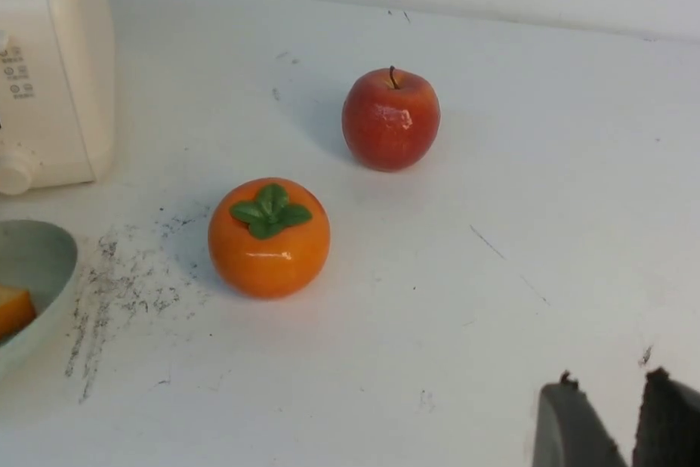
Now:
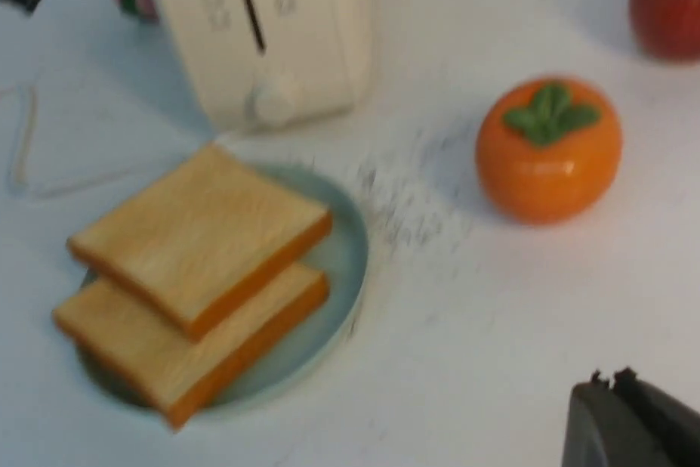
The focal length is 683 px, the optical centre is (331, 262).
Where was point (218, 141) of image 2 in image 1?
out of view
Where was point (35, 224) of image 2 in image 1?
out of view
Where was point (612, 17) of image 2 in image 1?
[332, 124]
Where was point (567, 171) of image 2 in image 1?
[286, 258]
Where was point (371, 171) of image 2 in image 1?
[112, 243]
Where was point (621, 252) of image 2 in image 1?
[327, 328]
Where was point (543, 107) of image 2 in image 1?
[265, 205]
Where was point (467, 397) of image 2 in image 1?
[188, 460]
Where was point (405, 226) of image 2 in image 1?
[143, 298]
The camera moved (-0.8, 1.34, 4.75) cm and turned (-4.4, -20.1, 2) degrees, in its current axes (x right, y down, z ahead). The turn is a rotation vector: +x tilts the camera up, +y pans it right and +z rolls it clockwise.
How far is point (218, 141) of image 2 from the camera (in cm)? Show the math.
Match in image 1: out of view, so can't triangulate
Depth ~ 55.7 cm
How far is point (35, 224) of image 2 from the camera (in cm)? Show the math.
Match in image 1: out of view, so can't triangulate
Depth ~ 54.0 cm
